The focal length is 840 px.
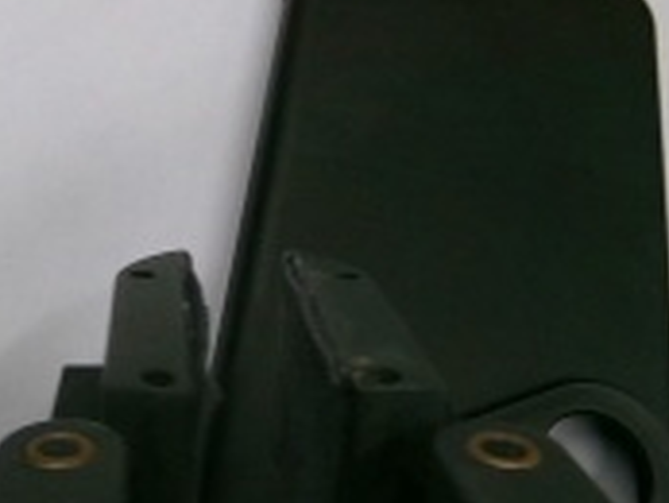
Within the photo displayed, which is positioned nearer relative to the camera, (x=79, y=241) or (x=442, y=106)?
(x=79, y=241)

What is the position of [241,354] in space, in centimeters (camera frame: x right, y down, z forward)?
(-1.4, 1.5, 12.3)

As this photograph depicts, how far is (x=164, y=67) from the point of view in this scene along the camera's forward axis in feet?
0.546

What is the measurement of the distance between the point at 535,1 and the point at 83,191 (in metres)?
0.104

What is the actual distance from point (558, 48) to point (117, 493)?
0.487 ft

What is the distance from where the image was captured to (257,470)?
111mm

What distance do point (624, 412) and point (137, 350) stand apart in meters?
0.091

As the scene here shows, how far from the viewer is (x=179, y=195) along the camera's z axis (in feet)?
0.503

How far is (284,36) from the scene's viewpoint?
17.0cm

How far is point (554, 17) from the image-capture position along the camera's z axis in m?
0.190

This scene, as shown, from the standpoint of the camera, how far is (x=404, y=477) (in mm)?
80

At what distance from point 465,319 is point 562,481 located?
76 millimetres

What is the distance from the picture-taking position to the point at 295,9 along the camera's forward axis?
0.172 metres

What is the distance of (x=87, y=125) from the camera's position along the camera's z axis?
0.154 m

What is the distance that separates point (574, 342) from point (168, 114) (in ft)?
0.277

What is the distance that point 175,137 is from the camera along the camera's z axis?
0.159 m

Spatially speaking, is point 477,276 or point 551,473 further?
point 477,276

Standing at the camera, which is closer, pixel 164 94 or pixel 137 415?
pixel 137 415

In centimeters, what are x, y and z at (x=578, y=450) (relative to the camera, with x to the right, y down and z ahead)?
(3.9, 3.3, 14.5)

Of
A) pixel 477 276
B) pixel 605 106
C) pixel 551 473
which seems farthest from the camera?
pixel 605 106

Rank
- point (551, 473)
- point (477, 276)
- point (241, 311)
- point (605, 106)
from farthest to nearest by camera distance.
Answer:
point (605, 106) > point (477, 276) > point (241, 311) > point (551, 473)

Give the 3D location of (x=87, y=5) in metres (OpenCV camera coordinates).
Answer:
(-0.050, -0.050, 0.168)

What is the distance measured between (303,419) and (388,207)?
0.231 ft
